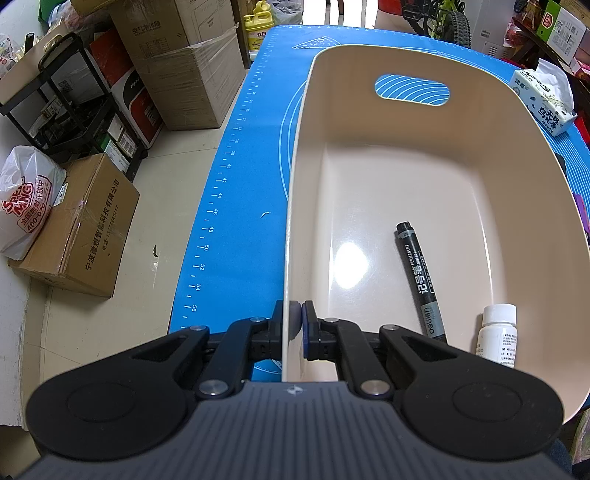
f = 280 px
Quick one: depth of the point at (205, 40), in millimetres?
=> 686 millimetres
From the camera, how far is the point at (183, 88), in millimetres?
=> 791 millimetres
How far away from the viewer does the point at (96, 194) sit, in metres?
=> 0.635 metres
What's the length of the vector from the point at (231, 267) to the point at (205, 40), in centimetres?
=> 83.7 centimetres
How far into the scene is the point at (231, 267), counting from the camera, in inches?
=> 9.8 inches
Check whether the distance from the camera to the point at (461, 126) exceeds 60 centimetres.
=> no
